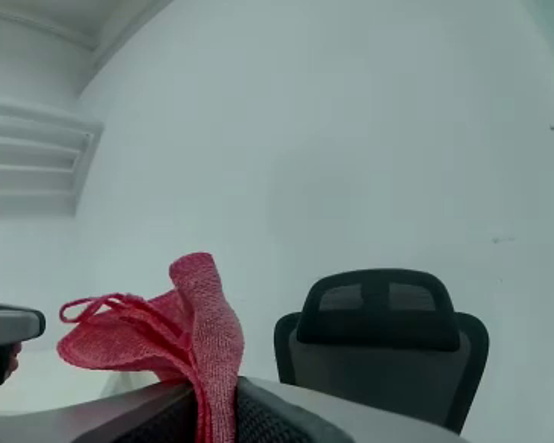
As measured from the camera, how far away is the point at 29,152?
0.997 meters

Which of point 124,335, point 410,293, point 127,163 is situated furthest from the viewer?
point 127,163

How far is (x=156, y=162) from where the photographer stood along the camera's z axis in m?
0.943

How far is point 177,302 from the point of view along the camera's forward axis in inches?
3.73

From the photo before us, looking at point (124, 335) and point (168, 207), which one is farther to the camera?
point (168, 207)

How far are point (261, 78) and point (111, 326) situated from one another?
2.946 feet

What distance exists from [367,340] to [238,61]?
1.009 m

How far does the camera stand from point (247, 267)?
30.04 inches

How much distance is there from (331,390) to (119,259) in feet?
3.724

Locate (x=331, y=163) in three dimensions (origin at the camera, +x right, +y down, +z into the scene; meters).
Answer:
(0.159, -0.170, 0.693)

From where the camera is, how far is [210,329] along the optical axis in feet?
0.288

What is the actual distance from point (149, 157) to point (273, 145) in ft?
1.969

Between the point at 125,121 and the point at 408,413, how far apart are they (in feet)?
5.381

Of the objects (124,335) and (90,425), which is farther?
(124,335)

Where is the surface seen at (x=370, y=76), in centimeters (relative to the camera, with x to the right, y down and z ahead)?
(29.3, -43.6, 66.2)

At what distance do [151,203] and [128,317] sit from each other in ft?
3.254

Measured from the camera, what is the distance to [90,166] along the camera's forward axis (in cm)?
116.9

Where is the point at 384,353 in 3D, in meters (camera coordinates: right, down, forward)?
(0.276, 0.307, 0.499)

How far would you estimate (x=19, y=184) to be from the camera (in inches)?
37.00

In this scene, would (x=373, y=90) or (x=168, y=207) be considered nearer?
(x=373, y=90)

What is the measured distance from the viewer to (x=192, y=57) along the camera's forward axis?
0.905 m

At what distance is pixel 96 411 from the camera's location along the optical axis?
42mm

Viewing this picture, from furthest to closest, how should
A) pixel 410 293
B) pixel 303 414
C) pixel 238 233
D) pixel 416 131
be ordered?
pixel 238 233
pixel 416 131
pixel 410 293
pixel 303 414
